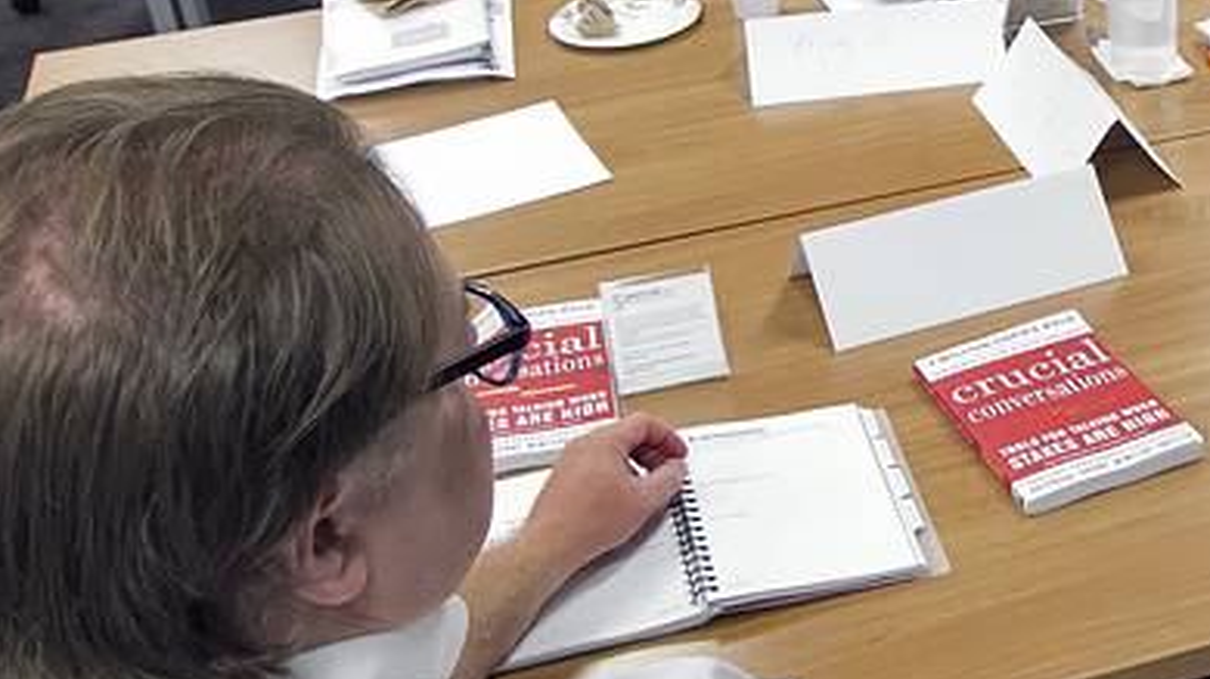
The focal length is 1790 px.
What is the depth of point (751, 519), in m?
1.325
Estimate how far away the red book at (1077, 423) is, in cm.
142.1
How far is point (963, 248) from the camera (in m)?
1.572
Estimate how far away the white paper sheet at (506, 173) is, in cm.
187.0
